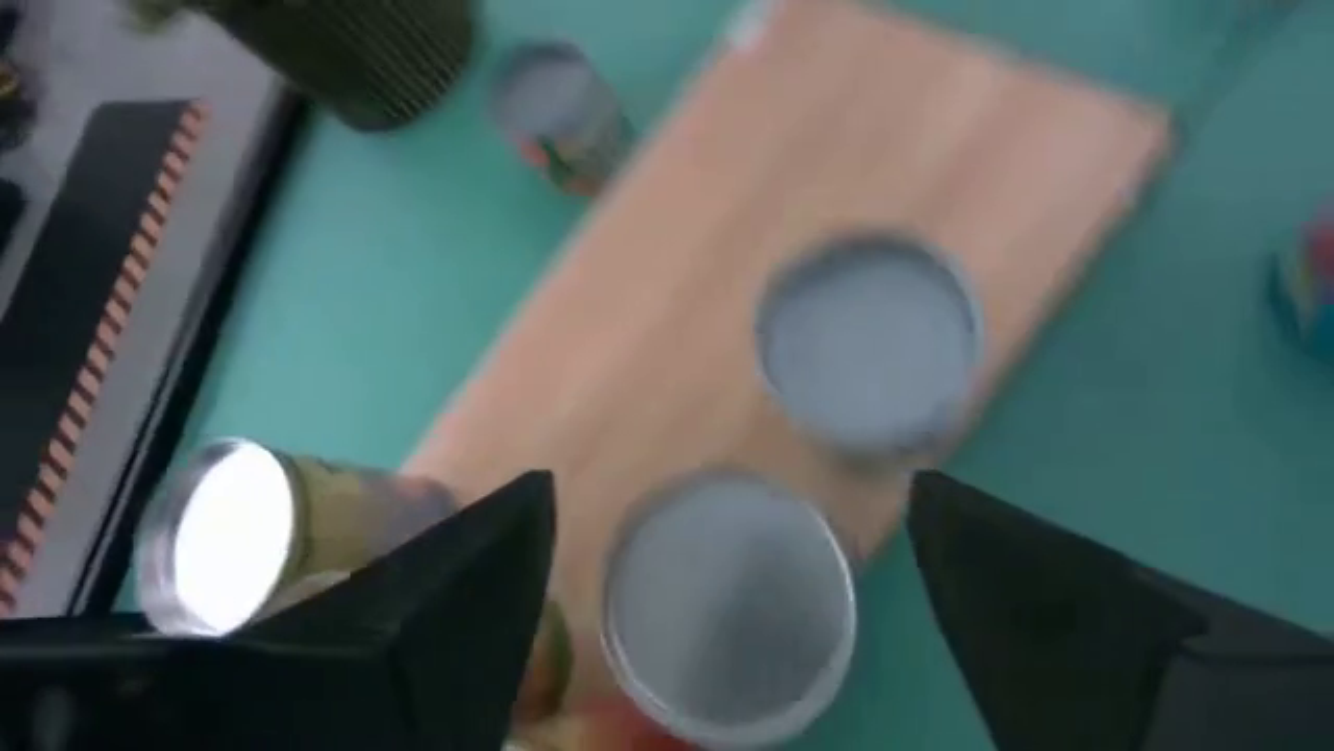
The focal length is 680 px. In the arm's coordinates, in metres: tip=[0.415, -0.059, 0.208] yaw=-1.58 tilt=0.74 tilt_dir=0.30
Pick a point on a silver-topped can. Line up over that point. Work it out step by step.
Silver-topped can: at (272, 520)
Spot straight below the gripper: (786, 547)
Error right in the image ≈ -0.172 m
Error up in the image ≈ 0.013 m
Image right, in the arm's axes = (cos(yaw), sin(yaw)) = (cos(-1.58), sin(-1.58)) = (-0.009, -1.000)
Image up, in the arm's axes = (-sin(yaw), cos(yaw)) = (1.000, -0.009)
Move = error right * image right + error up * image up = -0.172 * (-0.009, -1.000) + 0.013 * (1.000, -0.009) = (0.015, 0.172) m
Goal = tip + move = (0.415, -0.059) + (0.015, 0.172) = (0.430, 0.113) m
Length of the move = sqrt(0.015^2 + 0.172^2) = 0.173 m
Already lined up (within 0.02 m)? 0.173 >= 0.02, so no
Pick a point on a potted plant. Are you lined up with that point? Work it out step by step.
Potted plant: at (367, 53)
Spot straight below the gripper: (786, 547)
Error right in the image ≈ -0.235 m
Error up in the image ≈ 0.295 m
Image right, in the arm's axes = (cos(yaw), sin(yaw)) = (cos(-1.58), sin(-1.58)) = (-0.009, -1.000)
Image up, in the arm's axes = (-sin(yaw), cos(yaw)) = (1.000, -0.009)
Move = error right * image right + error up * image up = -0.235 * (-0.009, -1.000) + 0.295 * (1.000, -0.009) = (0.297, 0.232) m
Goal = tip + move = (0.415, -0.059) + (0.297, 0.232) = (0.712, 0.173) m
Length of the move = sqrt(0.297^2 + 0.232^2) = 0.377 m
Lined up (within 0.02 m)? 0.377 >= 0.02, so no
